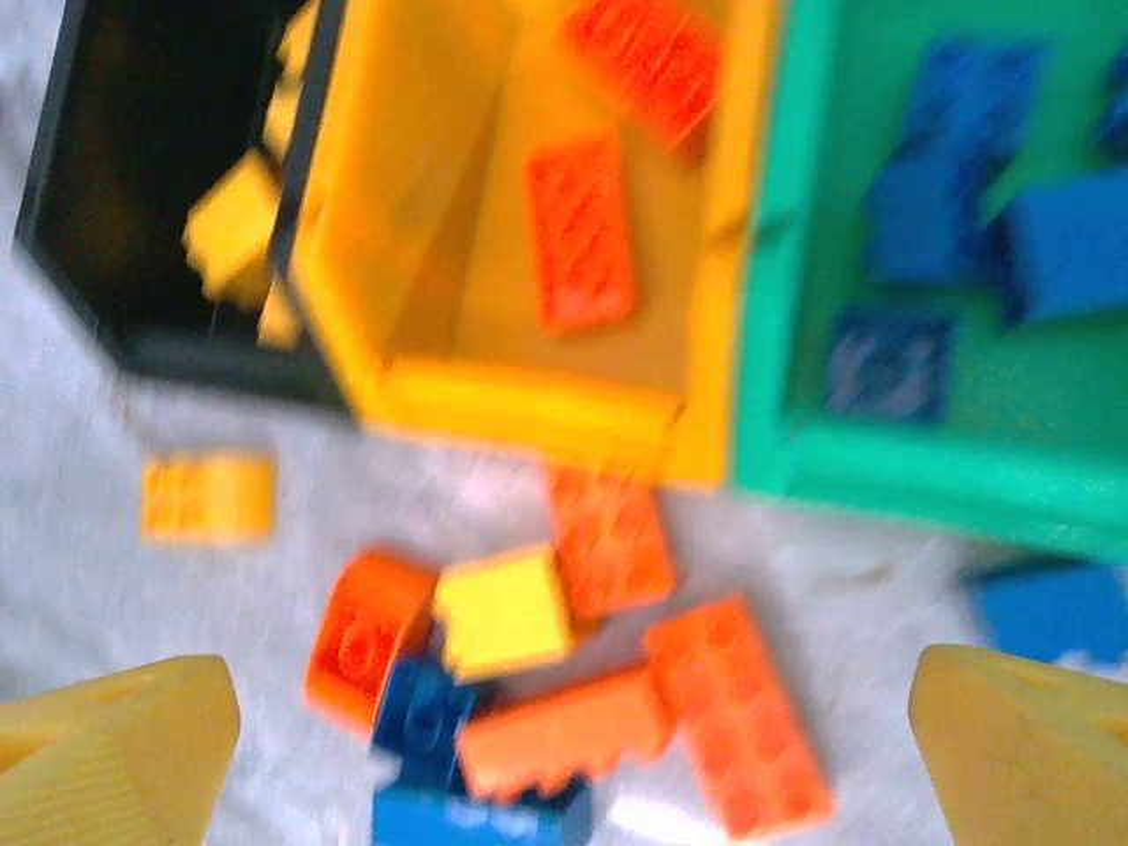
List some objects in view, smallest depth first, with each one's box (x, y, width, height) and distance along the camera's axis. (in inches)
- blue toy brick: [968, 560, 160, 104]; 6.5 in
- blue toy brick: [1003, 169, 125, 154]; 6.6 in
- blue toy brick: [867, 153, 113, 133]; 7.1 in
- blue toy brick: [827, 308, 128, 115]; 7.5 in
- red toy brick: [645, 596, 189, 243]; 7.6 in
- yellow toy brick: [434, 545, 146, 135]; 8.2 in
- red toy brick: [548, 469, 129, 151]; 8.4 in
- red toy brick: [564, 0, 157, 152]; 8.6 in
- yellow bin: [275, 0, 508, 486]; 8.7 in
- blue toy brick: [372, 657, 114, 133]; 8.9 in
- red toy brick: [527, 134, 109, 199]; 9.2 in
- yellow toy brick: [257, 280, 44, 71]; 9.7 in
- yellow toy brick: [263, 83, 38, 76]; 10.1 in
- yellow toy brick: [183, 152, 97, 158]; 10.2 in
- black bin: [16, 0, 328, 411]; 10.2 in
- yellow toy brick: [141, 453, 136, 92]; 10.5 in
- yellow toy brick: [278, 0, 41, 79]; 10.6 in

